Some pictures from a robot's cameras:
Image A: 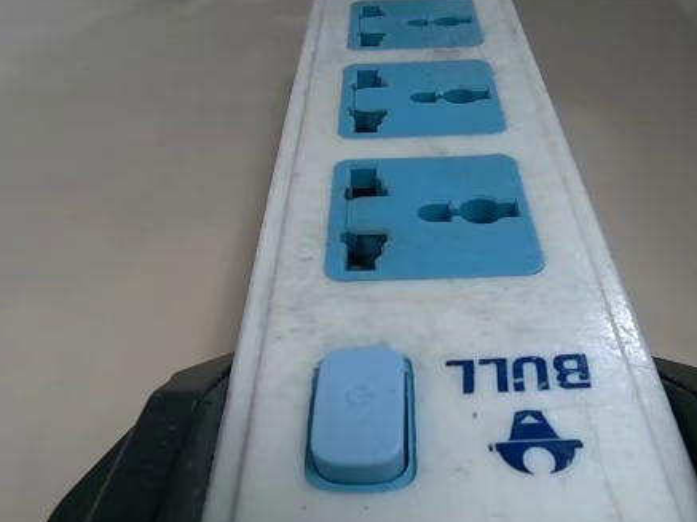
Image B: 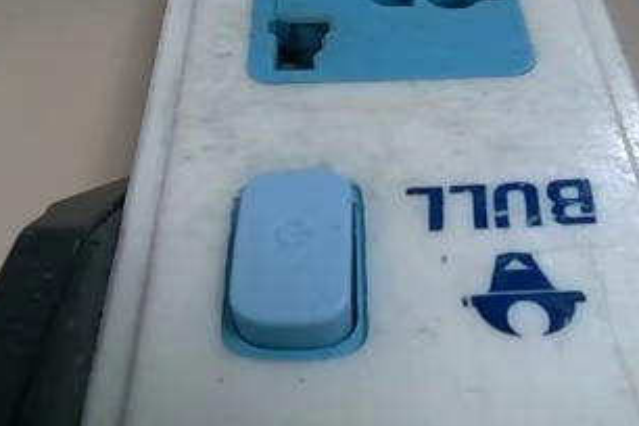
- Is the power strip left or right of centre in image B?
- right
